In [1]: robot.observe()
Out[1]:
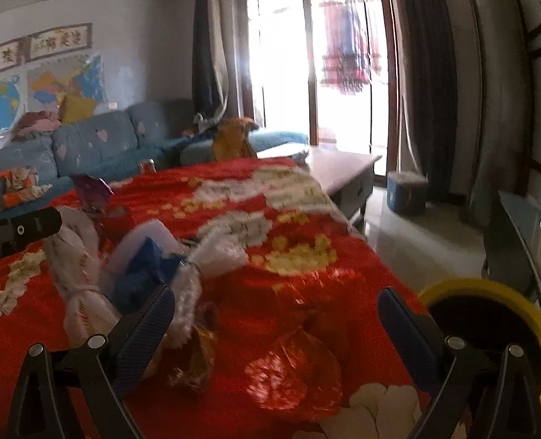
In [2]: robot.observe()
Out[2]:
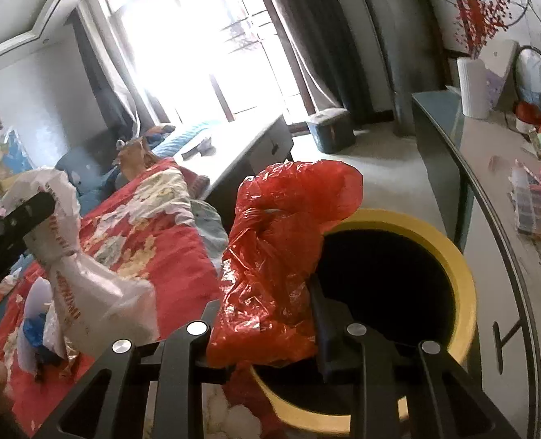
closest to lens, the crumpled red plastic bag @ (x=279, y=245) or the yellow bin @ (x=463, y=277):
The crumpled red plastic bag.
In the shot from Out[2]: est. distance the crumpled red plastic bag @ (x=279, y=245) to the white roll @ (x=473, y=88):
0.83 m.
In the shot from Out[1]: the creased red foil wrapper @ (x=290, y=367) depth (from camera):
0.12 m.
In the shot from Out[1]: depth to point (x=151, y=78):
2.60 m.
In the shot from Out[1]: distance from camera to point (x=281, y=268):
0.28 m.
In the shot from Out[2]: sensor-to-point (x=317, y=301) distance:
0.09 m.
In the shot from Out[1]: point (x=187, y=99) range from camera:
2.82 m.
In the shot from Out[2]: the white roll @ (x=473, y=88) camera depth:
0.50 m.
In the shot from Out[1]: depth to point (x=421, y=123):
1.47 m.
